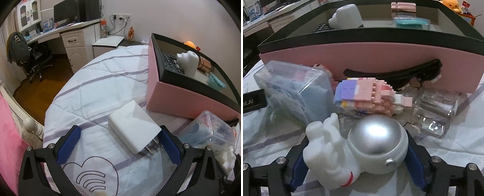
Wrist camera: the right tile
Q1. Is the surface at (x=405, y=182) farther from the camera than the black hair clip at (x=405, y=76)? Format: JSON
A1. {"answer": false}

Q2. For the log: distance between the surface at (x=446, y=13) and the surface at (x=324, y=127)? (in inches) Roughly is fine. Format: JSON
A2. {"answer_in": 10}

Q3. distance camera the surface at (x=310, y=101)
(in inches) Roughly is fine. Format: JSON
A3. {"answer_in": 4}

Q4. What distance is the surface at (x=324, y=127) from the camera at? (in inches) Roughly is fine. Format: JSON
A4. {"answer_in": 3}

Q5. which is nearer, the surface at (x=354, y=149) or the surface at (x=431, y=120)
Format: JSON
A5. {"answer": "surface at (x=354, y=149)"}

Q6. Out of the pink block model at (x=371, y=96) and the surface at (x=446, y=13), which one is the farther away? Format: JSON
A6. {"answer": "surface at (x=446, y=13)"}

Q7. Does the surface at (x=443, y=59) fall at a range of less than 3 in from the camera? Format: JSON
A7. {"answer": false}

